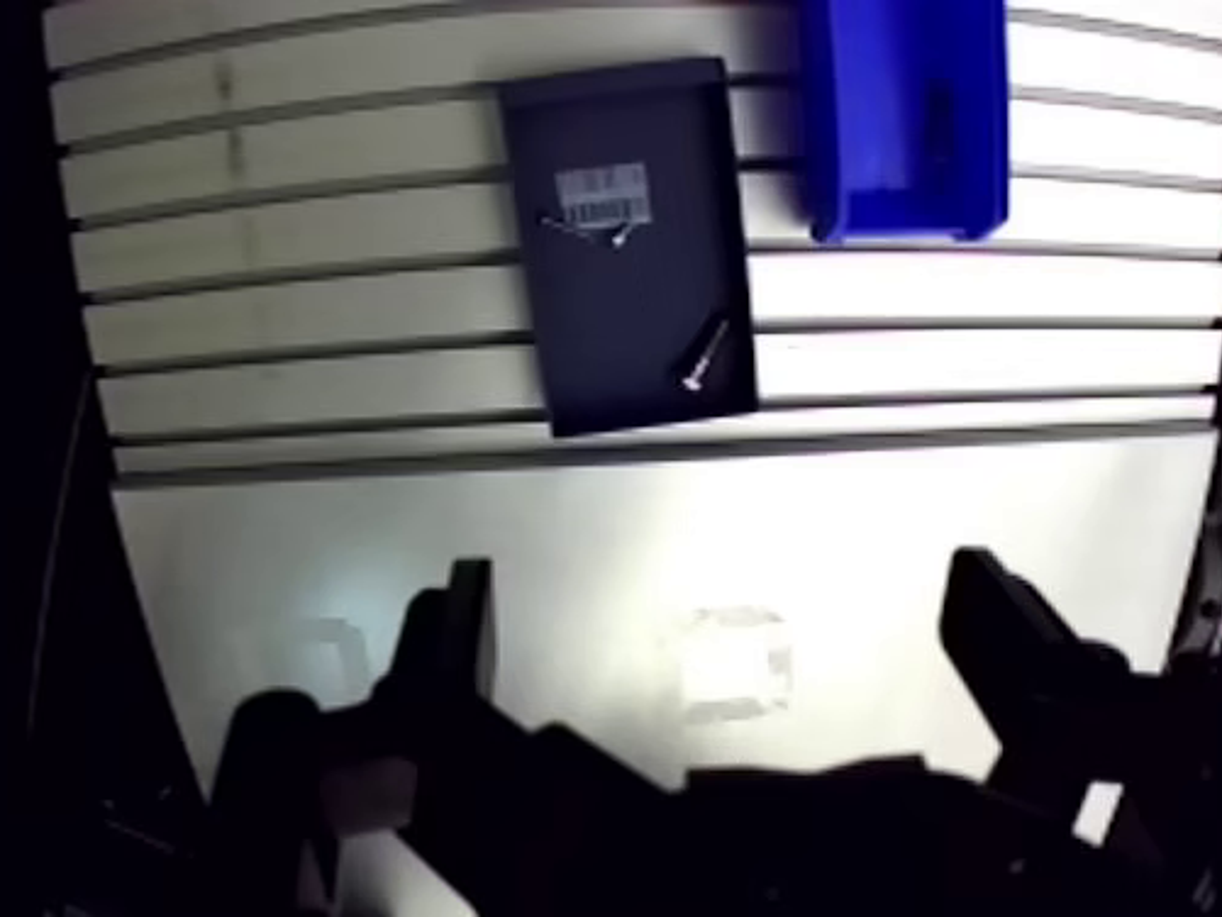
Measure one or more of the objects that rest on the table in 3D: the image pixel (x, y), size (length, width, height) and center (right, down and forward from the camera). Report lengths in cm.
- dark gray tray: [628, 206]; [21.1, 12.9, 3.2]; [1.5, -11.8, 52.9] cm

